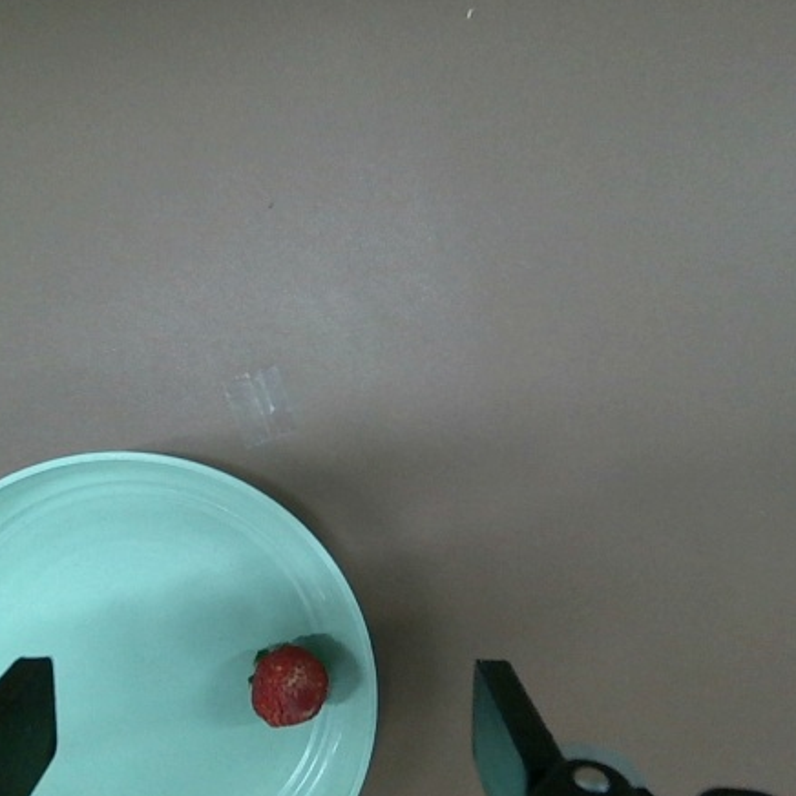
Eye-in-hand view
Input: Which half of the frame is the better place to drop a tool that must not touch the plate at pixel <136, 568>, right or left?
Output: right
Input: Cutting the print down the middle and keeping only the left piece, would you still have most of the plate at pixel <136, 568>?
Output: yes
